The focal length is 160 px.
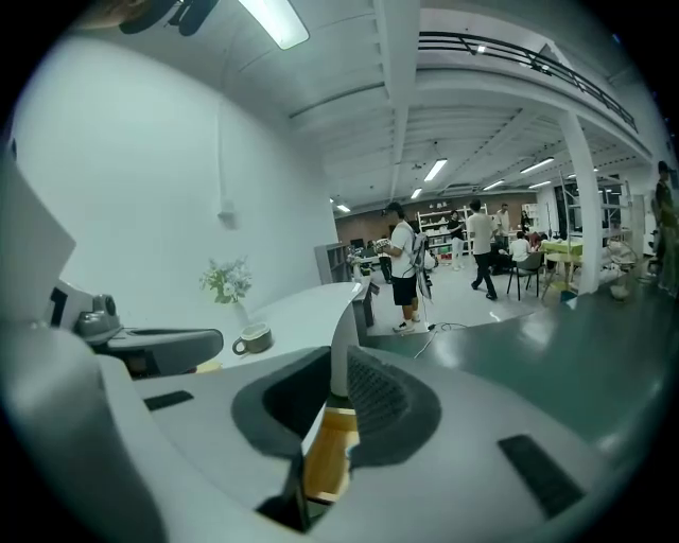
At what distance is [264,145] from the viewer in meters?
1.006

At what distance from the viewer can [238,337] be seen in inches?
21.41

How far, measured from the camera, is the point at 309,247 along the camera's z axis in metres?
1.590

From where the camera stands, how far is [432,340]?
129.8 cm

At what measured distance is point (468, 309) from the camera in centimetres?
192.0

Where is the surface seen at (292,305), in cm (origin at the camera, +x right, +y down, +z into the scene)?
(-25.0, 19.4, 83.2)

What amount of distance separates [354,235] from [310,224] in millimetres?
3151

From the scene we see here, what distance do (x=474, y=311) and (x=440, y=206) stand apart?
3.627 metres

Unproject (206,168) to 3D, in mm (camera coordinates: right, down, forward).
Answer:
(-658, -507, 579)

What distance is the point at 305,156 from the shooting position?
1700mm

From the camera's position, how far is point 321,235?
6.329 feet

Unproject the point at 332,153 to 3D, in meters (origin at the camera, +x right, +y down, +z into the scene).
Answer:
(-0.104, -1.984, 2.369)

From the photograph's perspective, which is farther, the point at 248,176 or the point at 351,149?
the point at 351,149

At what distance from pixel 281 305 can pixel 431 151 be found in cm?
365.8

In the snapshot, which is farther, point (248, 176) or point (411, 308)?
point (411, 308)

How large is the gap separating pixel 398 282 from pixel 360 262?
841 millimetres

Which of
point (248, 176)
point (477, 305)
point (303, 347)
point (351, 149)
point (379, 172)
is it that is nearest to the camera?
point (303, 347)

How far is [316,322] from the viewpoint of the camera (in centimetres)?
59.0

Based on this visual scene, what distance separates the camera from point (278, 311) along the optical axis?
2.546ft

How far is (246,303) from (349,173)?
134.34 inches

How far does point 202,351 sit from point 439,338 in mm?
1706

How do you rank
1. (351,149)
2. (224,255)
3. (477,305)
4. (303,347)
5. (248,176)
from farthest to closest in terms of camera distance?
(351,149) > (477,305) > (248,176) > (224,255) > (303,347)
